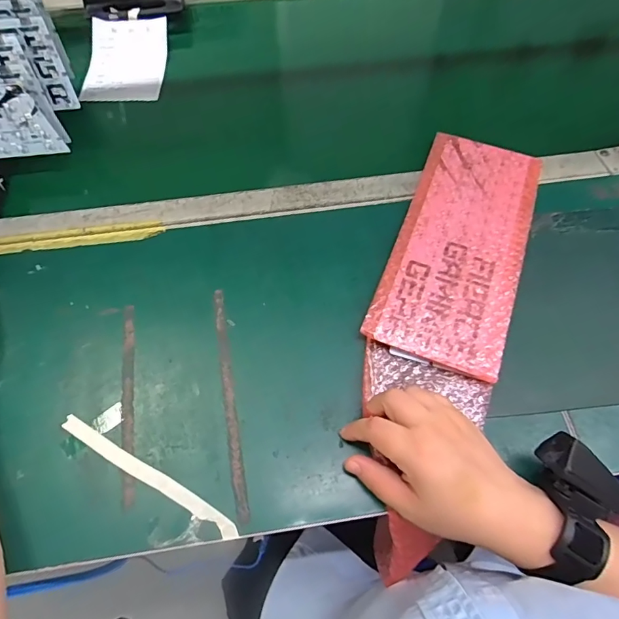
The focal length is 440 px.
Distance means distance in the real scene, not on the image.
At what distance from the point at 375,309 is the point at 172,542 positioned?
25.1 centimetres

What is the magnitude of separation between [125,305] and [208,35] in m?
0.609

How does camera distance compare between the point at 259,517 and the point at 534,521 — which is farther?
the point at 259,517

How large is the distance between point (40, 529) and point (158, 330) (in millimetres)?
178

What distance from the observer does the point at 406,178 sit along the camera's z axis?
1.617 feet

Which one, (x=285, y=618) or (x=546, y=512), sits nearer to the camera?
(x=546, y=512)

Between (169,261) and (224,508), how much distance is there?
0.779 feet

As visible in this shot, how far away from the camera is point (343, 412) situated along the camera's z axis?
0.376 m

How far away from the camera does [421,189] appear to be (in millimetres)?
473

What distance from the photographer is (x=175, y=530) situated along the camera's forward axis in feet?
1.097

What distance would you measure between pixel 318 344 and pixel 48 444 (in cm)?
24.0

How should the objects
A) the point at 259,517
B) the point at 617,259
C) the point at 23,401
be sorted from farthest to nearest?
the point at 617,259 → the point at 23,401 → the point at 259,517

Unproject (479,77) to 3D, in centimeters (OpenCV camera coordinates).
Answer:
(37.0, -50.5, 96.2)

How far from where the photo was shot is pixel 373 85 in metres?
0.713

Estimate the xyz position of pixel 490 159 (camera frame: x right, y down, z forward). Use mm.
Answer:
(202, -168, 493)

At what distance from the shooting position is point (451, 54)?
100.1 centimetres

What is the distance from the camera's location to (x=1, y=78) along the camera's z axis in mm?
413

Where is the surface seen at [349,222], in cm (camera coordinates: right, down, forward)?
(4.3, -9.2, 46.9)

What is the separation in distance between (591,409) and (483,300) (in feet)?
0.415

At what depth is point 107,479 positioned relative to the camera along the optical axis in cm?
35.2

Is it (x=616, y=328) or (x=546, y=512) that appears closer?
(x=546, y=512)

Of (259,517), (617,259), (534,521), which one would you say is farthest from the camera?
(617,259)

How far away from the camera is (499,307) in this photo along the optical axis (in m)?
0.404
